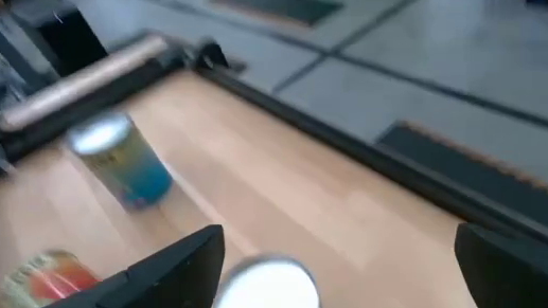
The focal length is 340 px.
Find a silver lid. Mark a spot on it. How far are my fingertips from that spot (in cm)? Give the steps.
Where the fingertips would meet: pixel (348, 240), depth ≈ 10.9 cm
Silver lid: pixel (99, 134), depth ≈ 35.2 cm
Forward = object depth − fingertip depth = 35.2 − 10.9 = 24.3 cm
Right of the fingertips ≈ -23.5 cm
Down from the fingertips ≈ -6.7 cm
Distance = √(forward² + right² + down²) = √(24.3² + (-23.5)² + (-6.7)²) = 34.5 cm
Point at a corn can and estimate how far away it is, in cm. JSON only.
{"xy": [52, 277], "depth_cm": 28.2}
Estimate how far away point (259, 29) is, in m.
2.76
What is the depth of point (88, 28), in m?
1.86
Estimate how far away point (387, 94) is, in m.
1.89
